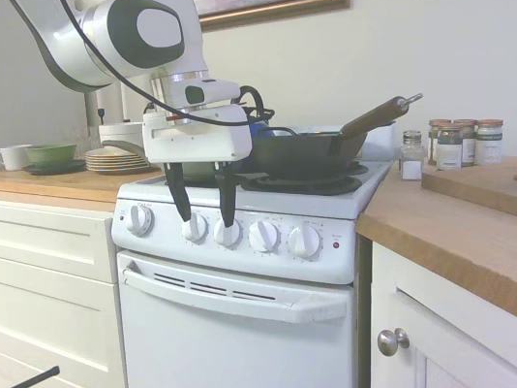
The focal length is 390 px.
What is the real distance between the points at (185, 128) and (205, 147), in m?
0.05
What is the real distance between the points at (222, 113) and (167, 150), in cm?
13.8
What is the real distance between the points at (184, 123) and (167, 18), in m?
0.15
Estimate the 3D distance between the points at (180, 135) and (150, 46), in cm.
15.3
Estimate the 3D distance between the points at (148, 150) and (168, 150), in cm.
5.0
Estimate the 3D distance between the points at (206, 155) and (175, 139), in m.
0.06
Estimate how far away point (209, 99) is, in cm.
48.8
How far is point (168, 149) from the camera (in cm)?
58.3
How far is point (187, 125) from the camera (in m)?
0.55
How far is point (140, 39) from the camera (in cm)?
43.5
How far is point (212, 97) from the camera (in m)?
0.49
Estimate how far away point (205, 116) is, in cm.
51.3
